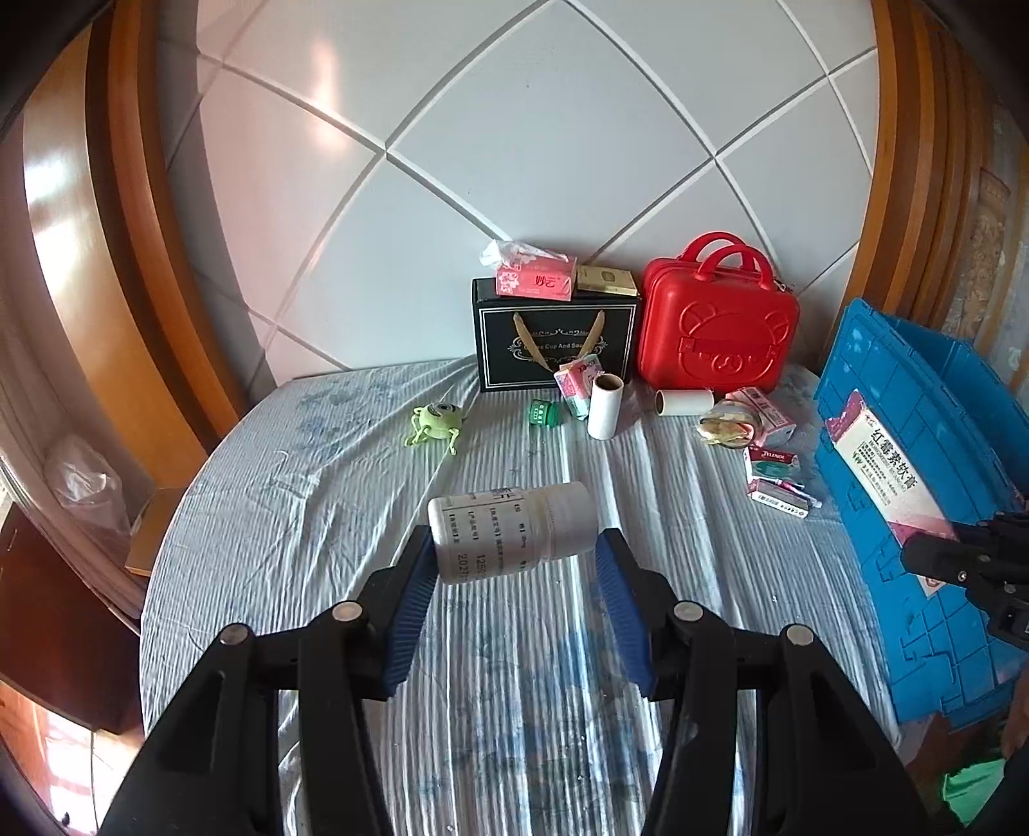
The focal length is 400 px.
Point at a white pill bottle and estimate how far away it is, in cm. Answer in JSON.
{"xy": [509, 528], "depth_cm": 11.1}
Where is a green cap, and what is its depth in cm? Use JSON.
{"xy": [544, 413], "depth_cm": 62.8}
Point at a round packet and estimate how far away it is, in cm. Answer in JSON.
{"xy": [727, 425], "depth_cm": 58.5}
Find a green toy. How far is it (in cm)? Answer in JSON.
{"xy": [438, 422], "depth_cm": 59.8}
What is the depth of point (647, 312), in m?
0.62
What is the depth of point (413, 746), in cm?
30.8
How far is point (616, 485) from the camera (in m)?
0.56
